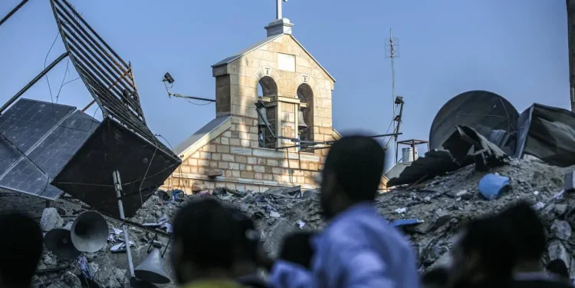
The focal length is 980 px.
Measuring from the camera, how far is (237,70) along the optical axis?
966 inches

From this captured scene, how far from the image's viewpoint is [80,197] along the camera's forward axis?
1603 centimetres

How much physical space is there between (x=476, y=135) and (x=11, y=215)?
1183 centimetres

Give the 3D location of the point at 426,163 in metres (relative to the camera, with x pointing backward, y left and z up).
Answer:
(-15.23, -2.17, -0.30)

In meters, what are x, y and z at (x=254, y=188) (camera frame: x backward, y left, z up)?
(-24.77, 0.82, -1.13)

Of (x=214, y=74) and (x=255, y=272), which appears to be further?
(x=214, y=74)

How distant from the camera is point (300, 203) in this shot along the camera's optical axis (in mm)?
17250

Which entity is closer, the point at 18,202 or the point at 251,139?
the point at 18,202

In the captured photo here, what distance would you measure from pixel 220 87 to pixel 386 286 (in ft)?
72.2

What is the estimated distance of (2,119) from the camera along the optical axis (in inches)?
694

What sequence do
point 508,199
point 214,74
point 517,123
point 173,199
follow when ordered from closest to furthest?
point 508,199, point 517,123, point 173,199, point 214,74

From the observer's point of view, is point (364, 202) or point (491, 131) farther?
point (491, 131)

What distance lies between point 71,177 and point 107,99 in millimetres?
2027

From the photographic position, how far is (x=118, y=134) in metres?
15.5

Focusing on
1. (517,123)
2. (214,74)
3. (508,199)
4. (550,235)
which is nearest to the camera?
(550,235)

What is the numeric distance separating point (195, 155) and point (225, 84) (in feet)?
6.72

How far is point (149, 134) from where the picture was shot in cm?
1694

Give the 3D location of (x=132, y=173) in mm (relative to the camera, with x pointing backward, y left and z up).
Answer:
(-16125, 2559, -493)

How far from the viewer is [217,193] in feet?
73.5

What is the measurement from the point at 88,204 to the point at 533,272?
13135 millimetres

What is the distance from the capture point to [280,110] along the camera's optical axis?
2502cm

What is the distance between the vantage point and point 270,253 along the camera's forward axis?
1530 centimetres

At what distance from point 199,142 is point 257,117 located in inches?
78.5
